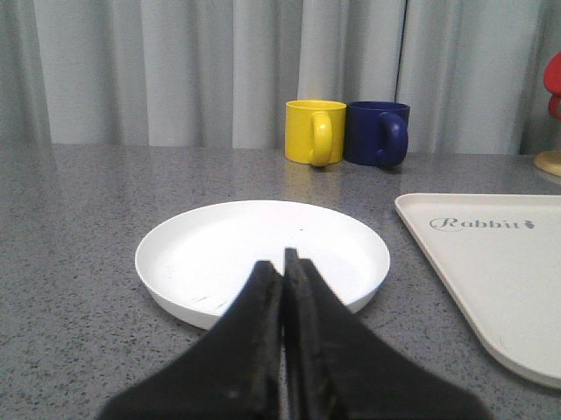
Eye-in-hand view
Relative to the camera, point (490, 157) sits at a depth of 26 in.
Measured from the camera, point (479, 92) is 26 in away.
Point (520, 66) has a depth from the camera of 25 in.
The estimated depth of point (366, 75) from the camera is 26 in.
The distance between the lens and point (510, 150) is 27 in.
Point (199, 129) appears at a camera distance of 28 in.
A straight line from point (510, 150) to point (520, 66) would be 5 in long.
